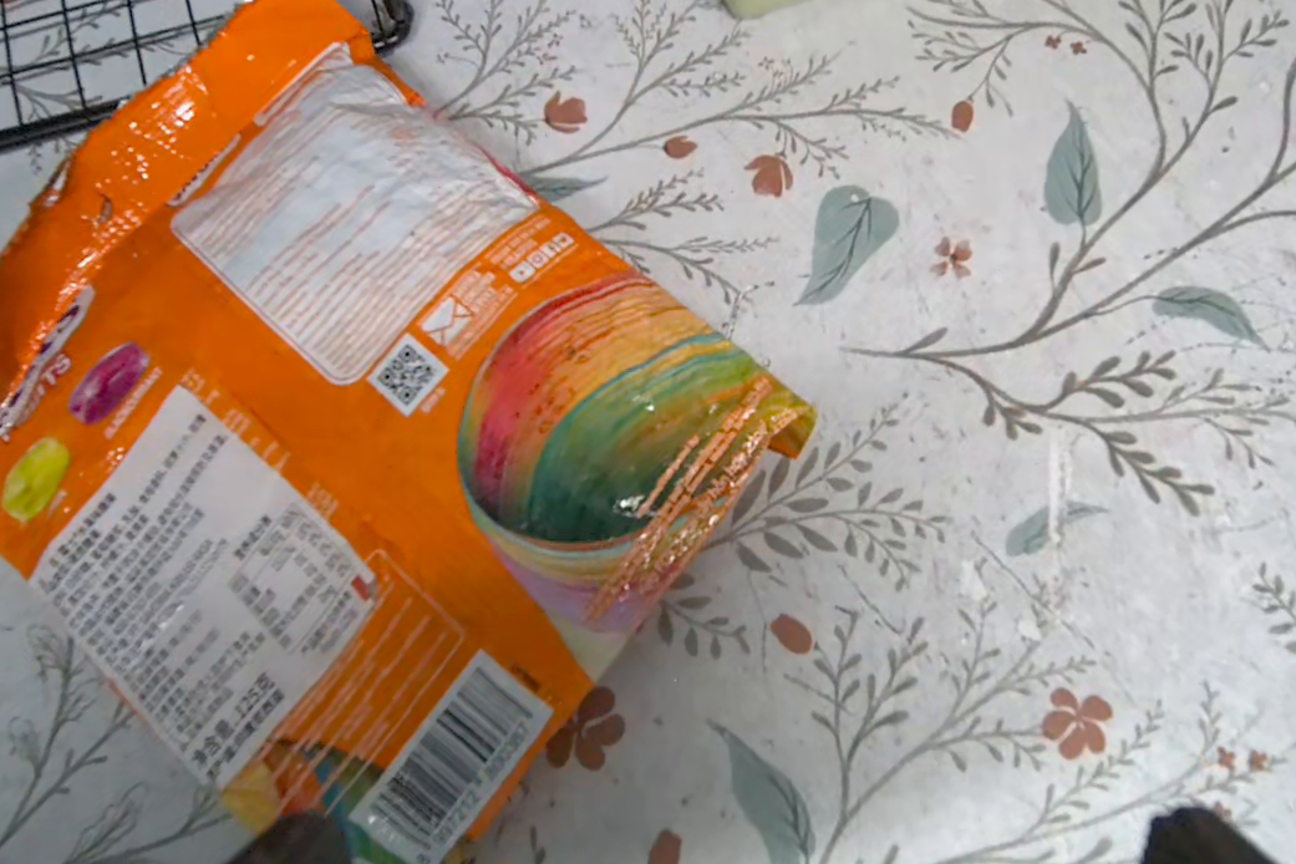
Input: Robot gripper fingers open to 6.8 cm: is the orange candy bag at (349, 443) too wide to fit between them? Answer in JSON.
Output: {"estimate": true}
Input: The camera is staying still. Which way should the orange candy bag at (349, 443) move so it's centred from side to side in the photo? Answer in JSON.
Output: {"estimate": "right"}
